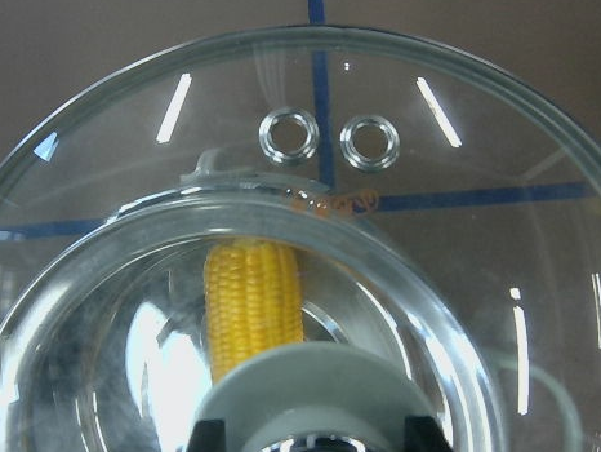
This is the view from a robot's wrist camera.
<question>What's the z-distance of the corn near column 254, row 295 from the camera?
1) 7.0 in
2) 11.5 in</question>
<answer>2</answer>
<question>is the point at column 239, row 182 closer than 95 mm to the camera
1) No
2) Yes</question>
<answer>1</answer>
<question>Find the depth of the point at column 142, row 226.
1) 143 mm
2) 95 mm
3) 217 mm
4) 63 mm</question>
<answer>3</answer>
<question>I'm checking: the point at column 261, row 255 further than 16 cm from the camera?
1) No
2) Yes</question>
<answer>2</answer>
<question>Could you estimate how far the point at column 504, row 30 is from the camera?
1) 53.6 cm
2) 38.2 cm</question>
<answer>2</answer>
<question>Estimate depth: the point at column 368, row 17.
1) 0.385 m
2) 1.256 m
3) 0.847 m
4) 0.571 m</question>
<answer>1</answer>
